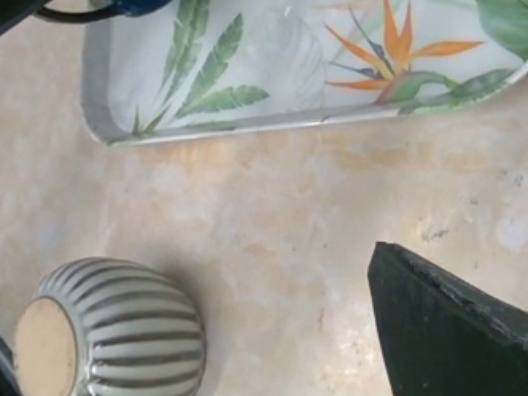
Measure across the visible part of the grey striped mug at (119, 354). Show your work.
Real span ≈ 10.2 cm
Endpoints: (13, 354), (205, 354)
Apparent span = 205 - 13 = 192 px
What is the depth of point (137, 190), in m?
0.437
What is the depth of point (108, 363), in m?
0.331
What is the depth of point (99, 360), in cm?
33.0
